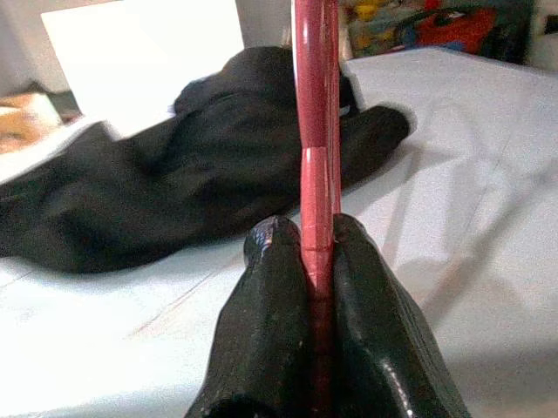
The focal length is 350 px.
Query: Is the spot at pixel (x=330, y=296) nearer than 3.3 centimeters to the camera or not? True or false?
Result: false
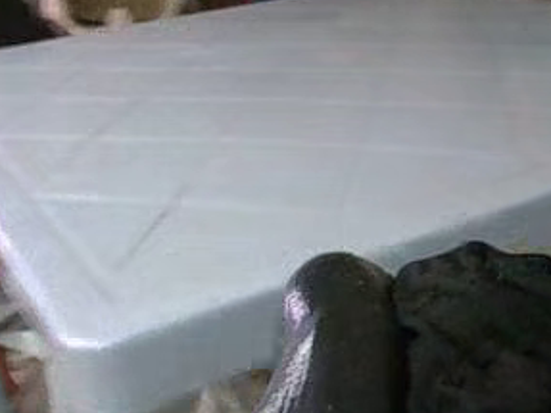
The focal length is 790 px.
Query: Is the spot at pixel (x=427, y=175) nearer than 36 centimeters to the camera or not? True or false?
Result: false
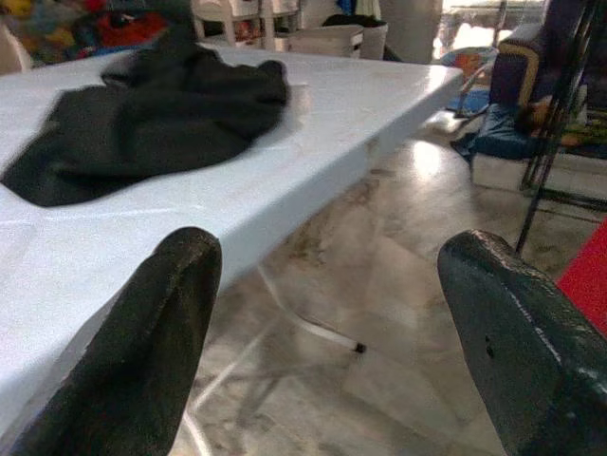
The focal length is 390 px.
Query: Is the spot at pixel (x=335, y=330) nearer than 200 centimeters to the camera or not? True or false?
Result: true
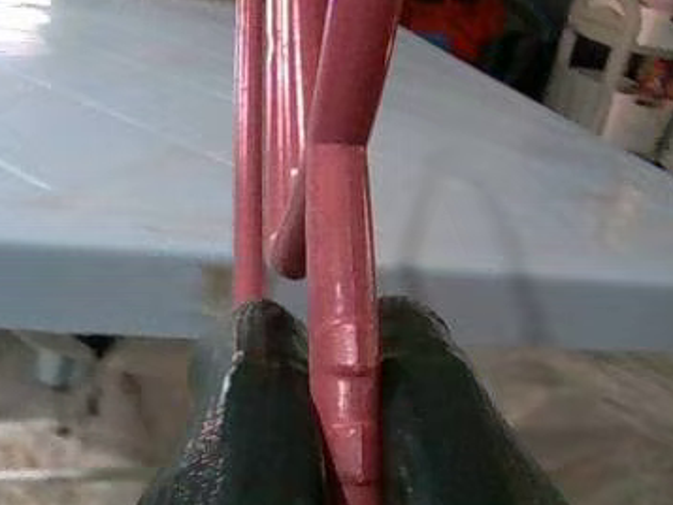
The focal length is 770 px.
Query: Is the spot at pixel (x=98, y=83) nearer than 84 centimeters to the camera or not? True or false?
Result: true
